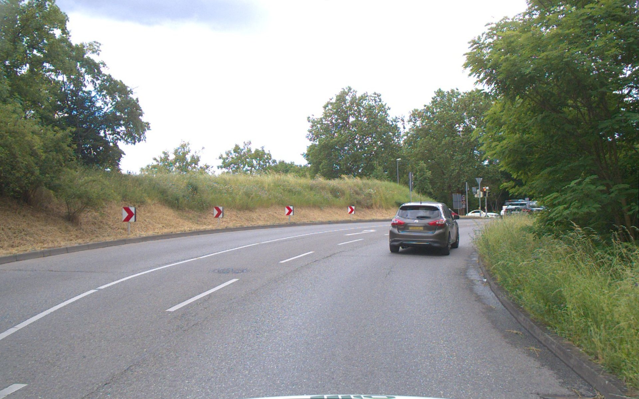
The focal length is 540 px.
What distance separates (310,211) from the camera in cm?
3721

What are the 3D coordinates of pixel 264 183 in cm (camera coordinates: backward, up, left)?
(-3783, 87, 426)

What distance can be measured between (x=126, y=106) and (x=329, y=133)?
157 ft

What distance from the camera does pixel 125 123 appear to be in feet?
87.6

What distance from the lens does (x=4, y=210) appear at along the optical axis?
16.4 meters

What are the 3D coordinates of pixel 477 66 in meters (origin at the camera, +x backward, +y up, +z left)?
(-9.13, 2.10, -2.59)

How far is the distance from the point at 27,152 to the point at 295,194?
921 inches

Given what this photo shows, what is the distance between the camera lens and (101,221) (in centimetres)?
1988

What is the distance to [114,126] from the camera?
2585cm

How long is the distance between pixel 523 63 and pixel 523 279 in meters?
3.17

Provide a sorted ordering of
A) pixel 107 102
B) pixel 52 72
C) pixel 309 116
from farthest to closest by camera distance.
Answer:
pixel 309 116 > pixel 107 102 > pixel 52 72

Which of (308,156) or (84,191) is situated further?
(308,156)

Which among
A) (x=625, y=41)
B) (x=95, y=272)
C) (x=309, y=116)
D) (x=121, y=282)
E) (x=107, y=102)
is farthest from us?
(x=309, y=116)

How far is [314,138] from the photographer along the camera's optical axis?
7148cm

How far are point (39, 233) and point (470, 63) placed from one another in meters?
13.4

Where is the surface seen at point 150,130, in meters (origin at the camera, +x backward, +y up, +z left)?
(-27.80, 3.25, 9.00)

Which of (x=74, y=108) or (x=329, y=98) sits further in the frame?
(x=329, y=98)

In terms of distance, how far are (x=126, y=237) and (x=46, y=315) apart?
11.3 metres

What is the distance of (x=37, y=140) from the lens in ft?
54.0

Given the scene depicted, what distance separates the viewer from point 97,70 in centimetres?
2536

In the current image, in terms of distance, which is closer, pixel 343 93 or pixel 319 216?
pixel 319 216

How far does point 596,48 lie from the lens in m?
7.59

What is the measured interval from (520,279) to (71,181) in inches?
642
